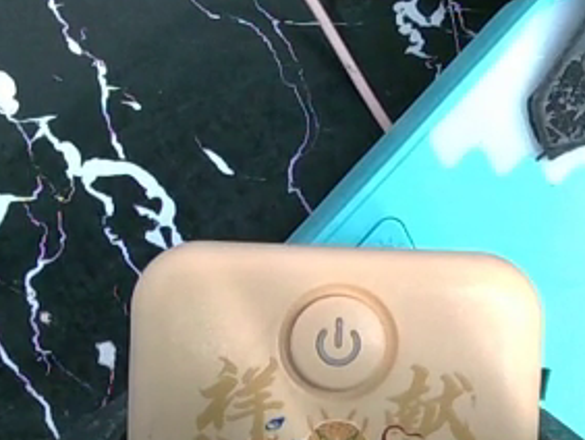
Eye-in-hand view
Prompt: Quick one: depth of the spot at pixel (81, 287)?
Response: Around 21.5 cm

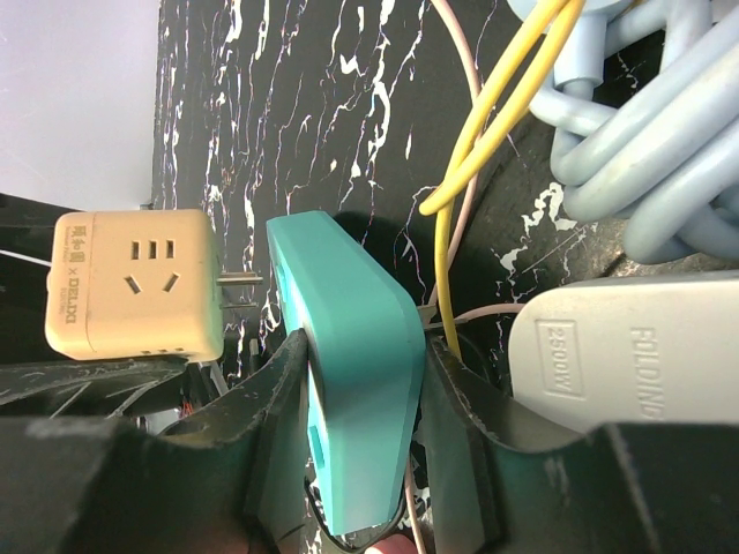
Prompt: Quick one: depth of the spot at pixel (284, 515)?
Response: Around 9.0 cm

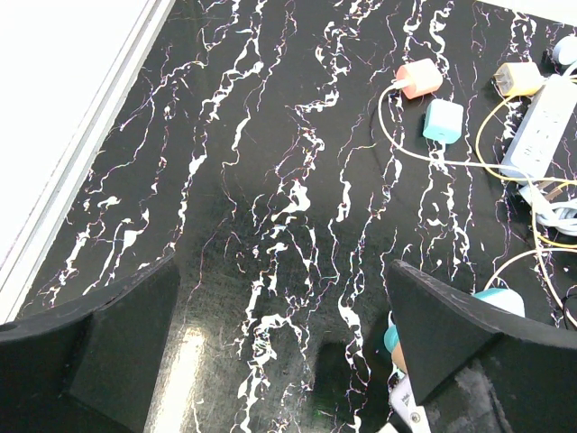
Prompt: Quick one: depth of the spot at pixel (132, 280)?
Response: Around 10.9 cm

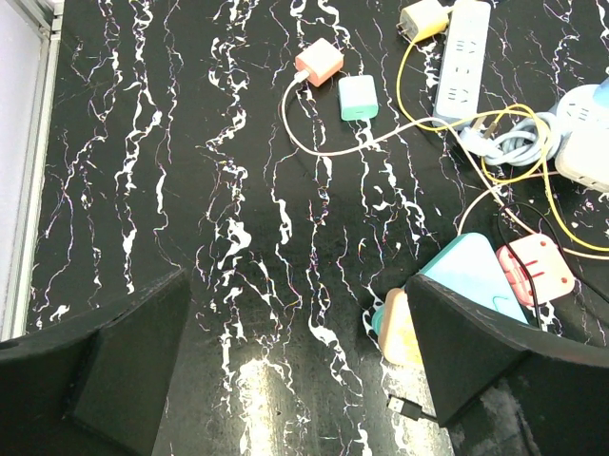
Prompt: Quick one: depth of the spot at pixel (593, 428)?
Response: Around 6.0 cm

